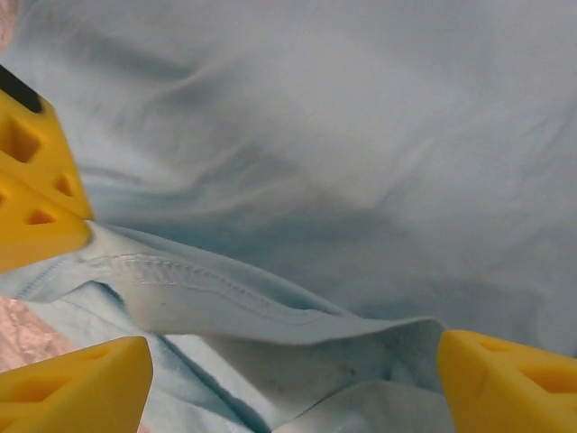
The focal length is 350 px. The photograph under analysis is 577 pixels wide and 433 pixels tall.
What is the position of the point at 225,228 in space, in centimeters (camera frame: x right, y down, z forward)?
(-3.6, 0.7, 20.0)

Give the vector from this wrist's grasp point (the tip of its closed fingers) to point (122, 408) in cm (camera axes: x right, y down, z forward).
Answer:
(-4.0, 0.9, -1.3)

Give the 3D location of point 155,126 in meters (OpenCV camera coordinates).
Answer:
(-0.085, -0.057, 0.223)

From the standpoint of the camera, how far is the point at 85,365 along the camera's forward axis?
0.244 feet

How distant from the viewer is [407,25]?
0.189 m

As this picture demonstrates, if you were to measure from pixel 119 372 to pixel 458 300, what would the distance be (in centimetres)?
14.4

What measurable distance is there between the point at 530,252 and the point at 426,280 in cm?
4.7

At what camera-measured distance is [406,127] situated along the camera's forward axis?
0.597ft

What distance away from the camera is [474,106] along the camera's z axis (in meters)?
0.175

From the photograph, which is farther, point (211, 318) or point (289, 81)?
point (289, 81)

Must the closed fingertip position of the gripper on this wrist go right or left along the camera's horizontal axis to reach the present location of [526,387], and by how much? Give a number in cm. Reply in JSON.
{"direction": "right", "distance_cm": 4.2}

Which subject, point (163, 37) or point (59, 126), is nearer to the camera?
point (59, 126)

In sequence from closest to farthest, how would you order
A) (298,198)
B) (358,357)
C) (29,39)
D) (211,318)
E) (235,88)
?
(211,318) < (358,357) < (298,198) < (235,88) < (29,39)

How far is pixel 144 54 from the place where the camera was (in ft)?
0.762

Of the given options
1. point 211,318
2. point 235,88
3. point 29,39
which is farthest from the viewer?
point 29,39

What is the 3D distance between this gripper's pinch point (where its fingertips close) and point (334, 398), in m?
0.081

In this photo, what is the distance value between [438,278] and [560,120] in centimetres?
9.4

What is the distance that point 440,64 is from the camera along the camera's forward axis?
0.182m

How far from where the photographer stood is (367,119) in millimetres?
188

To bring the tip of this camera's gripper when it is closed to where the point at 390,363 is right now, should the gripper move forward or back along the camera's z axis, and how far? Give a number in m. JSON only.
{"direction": "forward", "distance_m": 0.063}

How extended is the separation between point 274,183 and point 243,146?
3.0cm

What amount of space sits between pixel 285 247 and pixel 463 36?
0.144 m

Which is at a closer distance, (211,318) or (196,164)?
(211,318)

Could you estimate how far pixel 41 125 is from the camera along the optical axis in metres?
0.101

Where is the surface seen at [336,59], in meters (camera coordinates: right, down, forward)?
(0.026, -0.089, 0.197)

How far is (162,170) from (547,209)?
206 millimetres

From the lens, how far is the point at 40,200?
9.5cm
